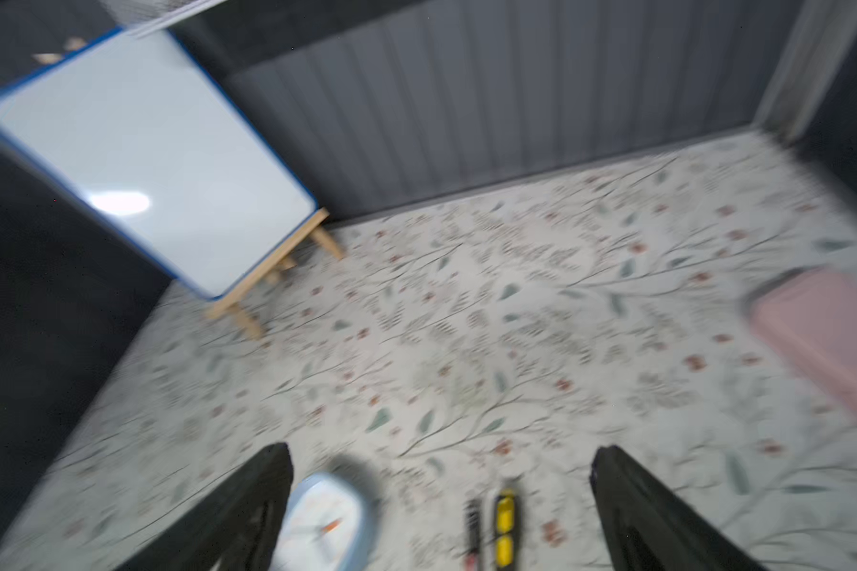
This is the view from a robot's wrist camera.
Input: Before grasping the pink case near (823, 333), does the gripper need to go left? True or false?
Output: False.
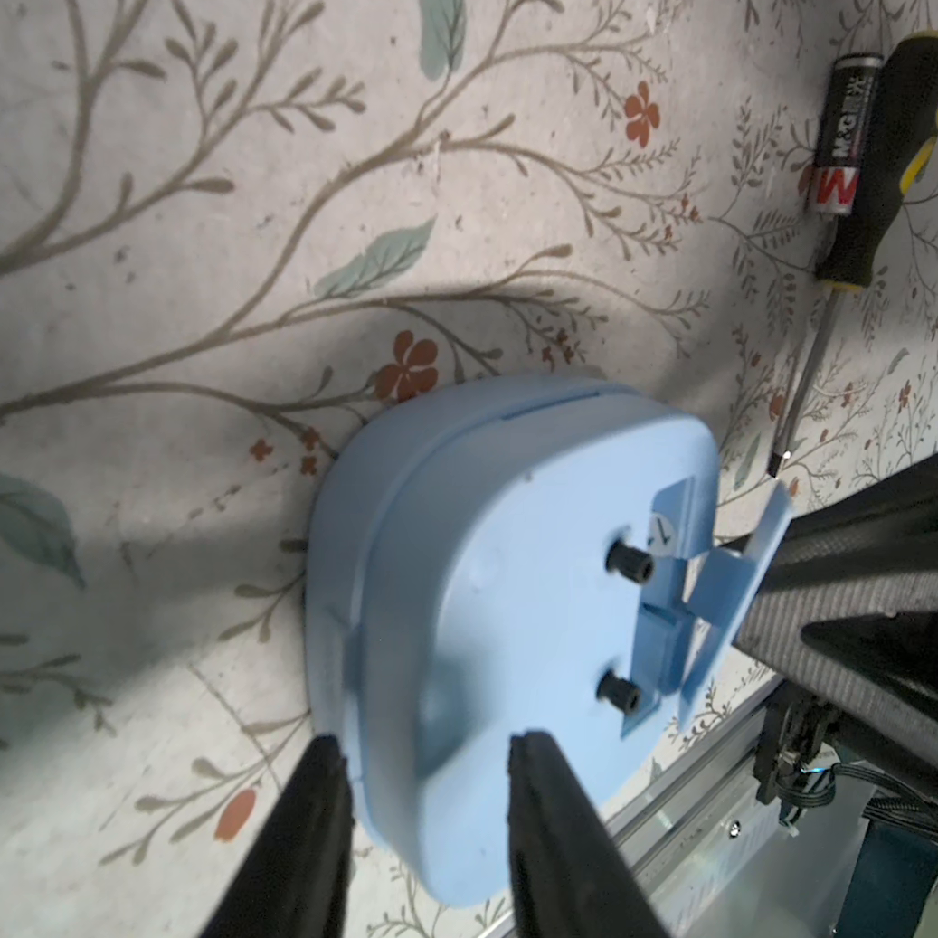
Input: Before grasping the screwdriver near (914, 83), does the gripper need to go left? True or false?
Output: False.
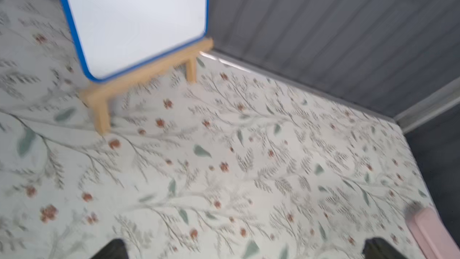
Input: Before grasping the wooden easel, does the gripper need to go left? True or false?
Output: True.
